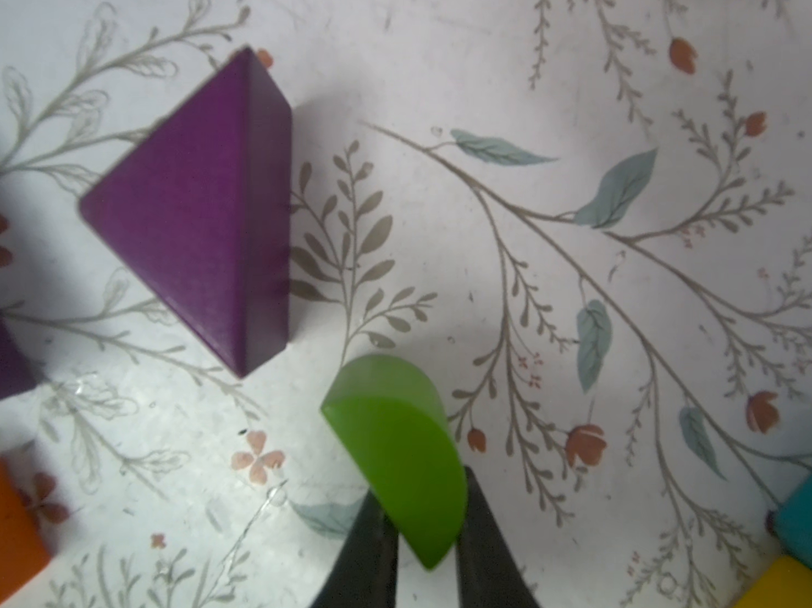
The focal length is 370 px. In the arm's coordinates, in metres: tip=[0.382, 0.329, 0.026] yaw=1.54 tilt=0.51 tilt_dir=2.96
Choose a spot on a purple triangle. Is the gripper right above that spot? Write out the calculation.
Purple triangle: at (205, 213)
Where the gripper would land: (427, 490)
Gap right in the picture: about -0.042 m
Gap up in the picture: about 0.060 m
Picture right, in the arm's axes = (cos(yaw), sin(yaw)) = (cos(1.54), sin(1.54)) = (0.031, 1.000)
Picture up, in the arm's axes = (-sin(yaw), cos(yaw)) = (-1.000, 0.031)
Move = gap right * picture right + gap up * picture up = -0.042 * (0.031, 1.000) + 0.060 * (-1.000, 0.031) = (-0.061, -0.040) m
Target = tip + move = (0.382, 0.329) + (-0.061, -0.040) = (0.321, 0.289) m
Length of the move = sqrt((-0.061)^2 + (-0.040)^2) = 0.073 m
Lined up (within 0.02 m)? 0.073 >= 0.02, so no
